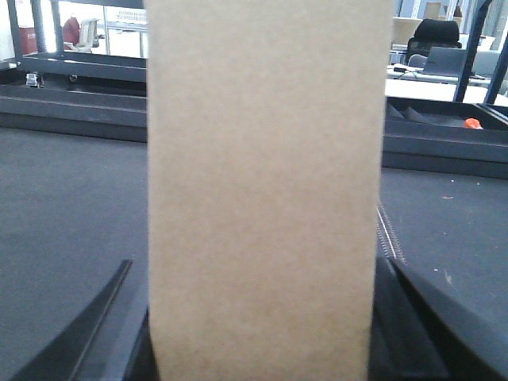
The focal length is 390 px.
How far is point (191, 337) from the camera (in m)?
0.089
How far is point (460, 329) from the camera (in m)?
0.075
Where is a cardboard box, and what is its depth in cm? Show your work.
Position in the image: (262, 198)
Edge pixels: (148, 190), (379, 190)
Size in the image = 379 − 148 = 231 px
Physical size ≈ 5.0 cm
Depth = focal length × physical size / size in the image = 390 × 5.0 / 231 = 8.4 cm
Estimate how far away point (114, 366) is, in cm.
7.3
